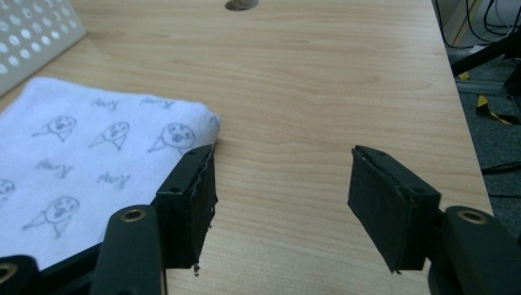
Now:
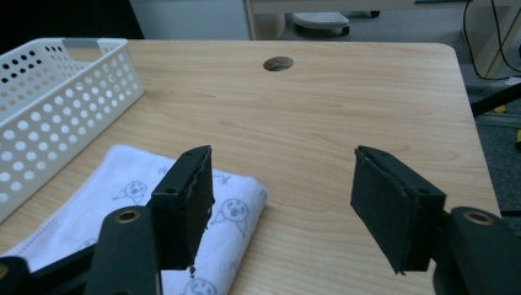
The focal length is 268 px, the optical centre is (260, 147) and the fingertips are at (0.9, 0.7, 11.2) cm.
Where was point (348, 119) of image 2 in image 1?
[315, 54]
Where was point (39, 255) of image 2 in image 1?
out of view
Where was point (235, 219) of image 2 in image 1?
[177, 145]
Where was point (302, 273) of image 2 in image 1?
[259, 207]
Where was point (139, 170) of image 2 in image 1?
[68, 104]
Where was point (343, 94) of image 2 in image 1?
[311, 30]
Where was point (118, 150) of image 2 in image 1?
[41, 82]
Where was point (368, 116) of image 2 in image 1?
[336, 50]
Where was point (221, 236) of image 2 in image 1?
[160, 164]
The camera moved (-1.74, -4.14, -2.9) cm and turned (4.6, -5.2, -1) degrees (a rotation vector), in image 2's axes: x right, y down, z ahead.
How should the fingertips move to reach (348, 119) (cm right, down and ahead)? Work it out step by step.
In image 1: (315, 54)
Lens distortion: small
With the camera's turn undone = (315, 54) rotated by (-4.6, 5.2, 1) degrees = (341, 77)
Disparity in y = 77 - 119 = -42 px
Pixels from centre = 77 - 147 = -70 px
Depth = (focal length × move down - pixels from centre × move ahead) / disparity = (268 × (-4.14) - (-70) × (-2.9)) / (-42) = (-1109.52 - 203) / (-42) = -1312.52 / (-42) = 31.3 cm
Right of the camera = (x - centre x) × depth / focal length = (348 - 260) × 31.3 / 268 = 10.3 cm
Down from the camera = (y - centre y) × depth / focal length = (119 - 147) × 31.3 / 268 = -3.3 cm
From the fingertips = (right, down, depth) - fingertips = (10.3, -3.3, 31.3) - (0.9, 0.7, 11.2) = (9.4, -4.0, 20.1) cm
Is that point where the fingertips would close? no
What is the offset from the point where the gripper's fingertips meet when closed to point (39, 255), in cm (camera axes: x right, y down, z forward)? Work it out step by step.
In image 1: out of view, so can't triangulate
Depth ≈ 20.9 cm
Right of the camera = (x - centre x) × depth / focal length = (39 - 260) × 20.9 / 268 = -17.2 cm
Down from the camera = (y - centre y) × depth / focal length = (255 - 147) × 20.9 / 268 = 8.4 cm
From the fingertips = (right, down, depth) - fingertips = (-17.2, 8.4, 20.9) - (0.9, 0.7, 11.2) = (-18.1, 7.7, 9.7) cm
Is that point where the fingertips would close? no
